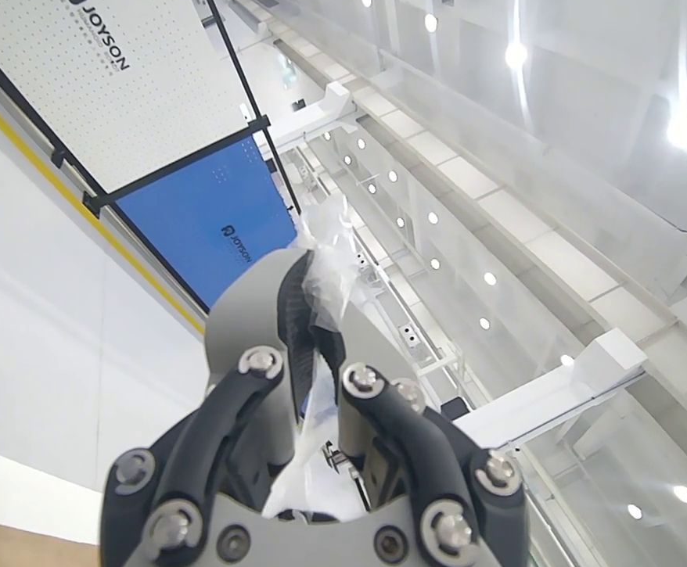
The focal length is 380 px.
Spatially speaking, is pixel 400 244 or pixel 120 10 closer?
pixel 120 10

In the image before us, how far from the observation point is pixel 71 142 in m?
1.815

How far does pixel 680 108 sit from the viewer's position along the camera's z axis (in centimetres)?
399.3

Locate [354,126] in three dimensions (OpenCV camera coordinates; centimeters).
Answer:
(25.6, -349.1, 827.6)

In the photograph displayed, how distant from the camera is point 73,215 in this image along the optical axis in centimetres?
181.9

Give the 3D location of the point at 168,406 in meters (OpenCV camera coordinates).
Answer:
(-0.930, 0.659, 1.917)

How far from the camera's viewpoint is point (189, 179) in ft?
7.195

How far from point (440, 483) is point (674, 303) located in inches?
248.71

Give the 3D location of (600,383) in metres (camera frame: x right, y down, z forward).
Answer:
(3.162, 1.240, 4.739)

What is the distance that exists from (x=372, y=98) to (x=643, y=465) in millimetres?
7873

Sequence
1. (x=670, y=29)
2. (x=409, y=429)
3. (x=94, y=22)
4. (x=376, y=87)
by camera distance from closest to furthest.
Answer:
(x=409, y=429)
(x=94, y=22)
(x=670, y=29)
(x=376, y=87)

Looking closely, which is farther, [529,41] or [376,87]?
[376,87]

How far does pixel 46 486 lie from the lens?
1.384 ft

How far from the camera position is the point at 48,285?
141.6 cm

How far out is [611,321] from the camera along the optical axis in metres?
4.855

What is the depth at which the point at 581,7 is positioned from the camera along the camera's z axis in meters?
4.347

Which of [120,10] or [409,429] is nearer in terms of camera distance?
[409,429]

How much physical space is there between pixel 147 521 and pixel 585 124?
625.1cm

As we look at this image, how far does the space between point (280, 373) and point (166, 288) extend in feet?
8.925

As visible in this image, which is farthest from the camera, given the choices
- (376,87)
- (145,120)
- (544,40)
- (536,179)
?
(376,87)

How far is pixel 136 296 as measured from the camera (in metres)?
2.108

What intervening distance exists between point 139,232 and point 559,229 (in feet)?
18.838

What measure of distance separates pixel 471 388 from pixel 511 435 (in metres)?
2.308
